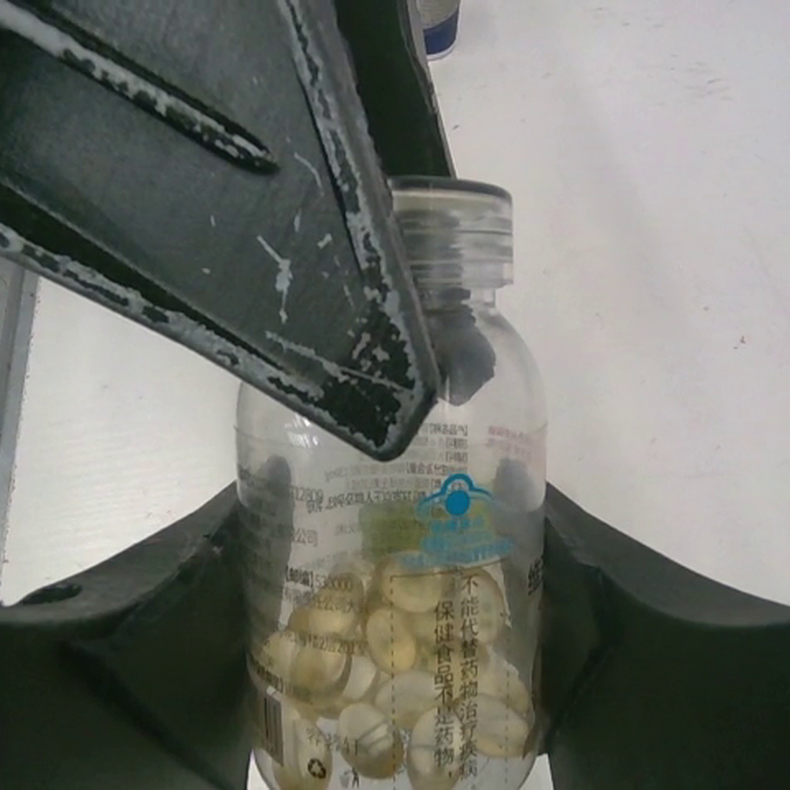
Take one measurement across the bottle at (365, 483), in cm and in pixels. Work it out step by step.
True span ≈ 5.0 cm
Edge pixels: (239, 483), (543, 483)
Span in pixels = 543 − 239 = 304 px
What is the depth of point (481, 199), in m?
0.098
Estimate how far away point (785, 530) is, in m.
0.324
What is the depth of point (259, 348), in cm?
7.7
